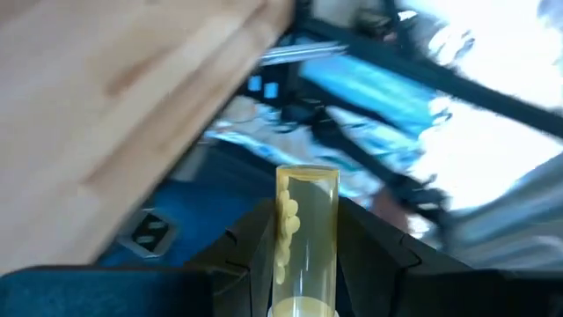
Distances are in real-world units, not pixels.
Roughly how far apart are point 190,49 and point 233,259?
10.78 inches

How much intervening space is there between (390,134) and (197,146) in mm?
2817

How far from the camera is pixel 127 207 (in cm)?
30.4

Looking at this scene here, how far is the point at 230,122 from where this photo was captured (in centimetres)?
273.2

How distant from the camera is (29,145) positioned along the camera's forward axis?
177 millimetres

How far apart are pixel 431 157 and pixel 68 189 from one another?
126.16 inches

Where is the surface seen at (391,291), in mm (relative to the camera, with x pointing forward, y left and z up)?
(63, -24, -29)

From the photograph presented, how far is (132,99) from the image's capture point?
0.793ft

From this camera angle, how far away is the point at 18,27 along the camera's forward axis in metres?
0.15

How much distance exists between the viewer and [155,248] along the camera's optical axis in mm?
302

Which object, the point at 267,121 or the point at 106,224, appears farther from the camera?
the point at 267,121

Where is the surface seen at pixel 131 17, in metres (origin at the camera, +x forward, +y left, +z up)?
(0.206, 0.111, 0.105)

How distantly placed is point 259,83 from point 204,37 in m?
0.37

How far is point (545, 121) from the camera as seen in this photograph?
1.460 ft

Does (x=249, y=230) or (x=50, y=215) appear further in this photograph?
(x=50, y=215)

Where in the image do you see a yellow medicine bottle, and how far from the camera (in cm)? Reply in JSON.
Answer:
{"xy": [303, 238], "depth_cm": 9.7}

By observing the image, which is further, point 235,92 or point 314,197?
point 235,92

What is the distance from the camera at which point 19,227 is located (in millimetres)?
195
